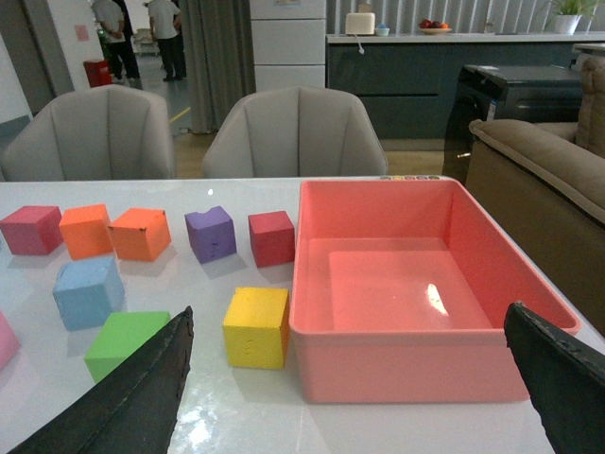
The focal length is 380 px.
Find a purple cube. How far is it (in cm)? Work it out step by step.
Position in the image: (211, 231)
Opposite edges: (206, 212), (218, 258)
Size in the image = √((218 - 206)² + (258 - 212)²) = 48 px
Real size ≈ 7.5 cm
Depth = focal length × real size / size in the image = 380 × 7.5 / 48 = 59.4 cm
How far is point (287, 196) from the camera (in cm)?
79.5
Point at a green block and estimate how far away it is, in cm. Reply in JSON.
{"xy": [127, 330], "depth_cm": 37.1}
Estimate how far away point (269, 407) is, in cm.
36.9
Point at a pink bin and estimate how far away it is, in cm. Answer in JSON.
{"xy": [408, 276], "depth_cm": 54.1}
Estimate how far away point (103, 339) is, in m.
0.363
